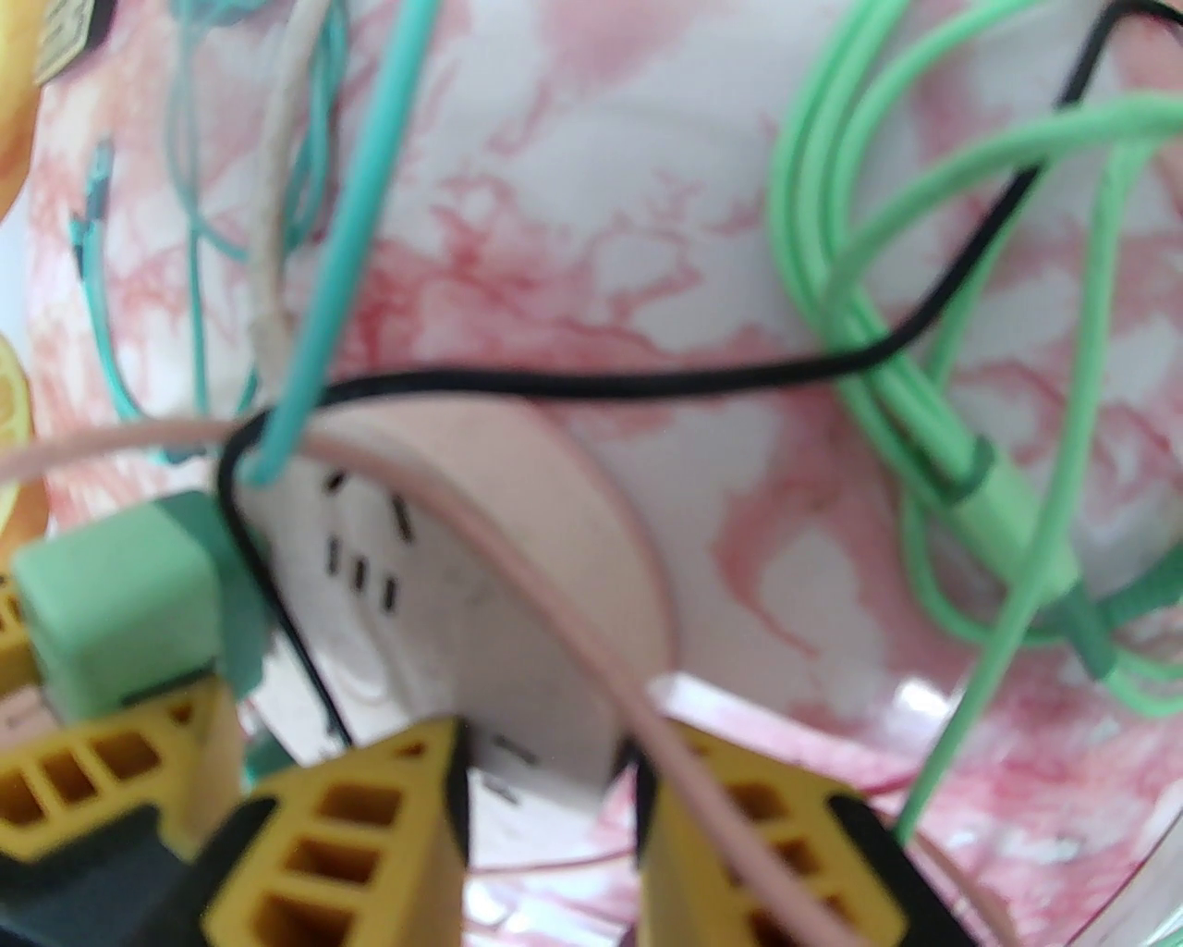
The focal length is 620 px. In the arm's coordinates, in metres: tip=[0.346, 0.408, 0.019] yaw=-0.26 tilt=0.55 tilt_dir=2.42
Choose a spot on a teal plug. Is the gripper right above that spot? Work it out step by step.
Teal plug: at (137, 603)
Where the gripper would land: (568, 756)
Error right in the image ≈ -0.052 m
Error up in the image ≈ 0.030 m
Image right, in the arm's axes = (cos(yaw), sin(yaw)) = (cos(-0.26), sin(-0.26)) = (0.966, -0.257)
Image up, in the arm's axes = (-sin(yaw), cos(yaw)) = (0.257, 0.966)
Move = error right × image right + error up × image up = -0.052 × (0.966, -0.257) + 0.030 × (0.257, 0.966) = (-0.043, 0.042) m
Goal = tip + move = (0.346, 0.408) + (-0.043, 0.042) = (0.303, 0.450) m
Distance to move = √((-0.043)² + 0.042²) = 0.060 m
Lined up (within 0.02 m)? 0.060 ≥ 0.02, so no
